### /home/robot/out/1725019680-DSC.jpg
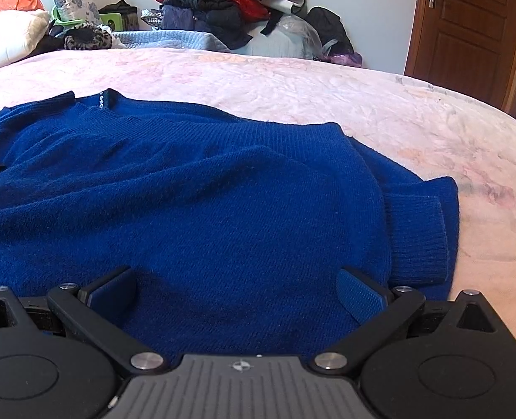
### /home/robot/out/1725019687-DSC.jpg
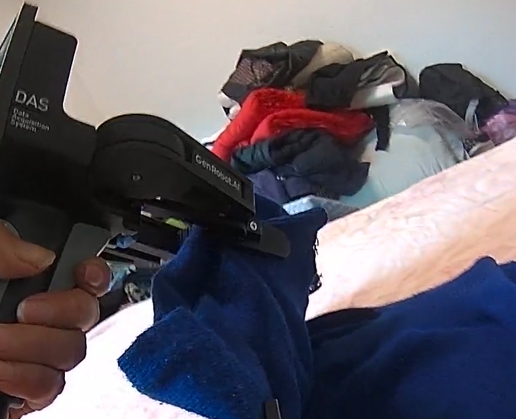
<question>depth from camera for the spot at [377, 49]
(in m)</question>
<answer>About 2.334 m</answer>
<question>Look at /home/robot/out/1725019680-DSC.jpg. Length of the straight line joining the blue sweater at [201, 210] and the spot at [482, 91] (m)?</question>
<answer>About 2.541 m</answer>
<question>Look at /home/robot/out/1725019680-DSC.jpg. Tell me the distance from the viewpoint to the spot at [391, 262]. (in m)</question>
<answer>About 0.150 m</answer>
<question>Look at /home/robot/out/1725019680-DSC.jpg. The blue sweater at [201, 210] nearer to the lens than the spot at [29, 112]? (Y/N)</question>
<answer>Y</answer>
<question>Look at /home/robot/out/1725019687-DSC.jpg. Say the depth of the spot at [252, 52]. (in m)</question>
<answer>About 2.174 m</answer>
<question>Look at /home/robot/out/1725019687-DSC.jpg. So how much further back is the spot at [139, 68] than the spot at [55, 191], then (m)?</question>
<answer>About 2.824 m</answer>
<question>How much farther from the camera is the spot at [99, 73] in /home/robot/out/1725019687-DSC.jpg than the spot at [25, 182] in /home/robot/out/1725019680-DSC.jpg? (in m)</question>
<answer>3.006 m</answer>
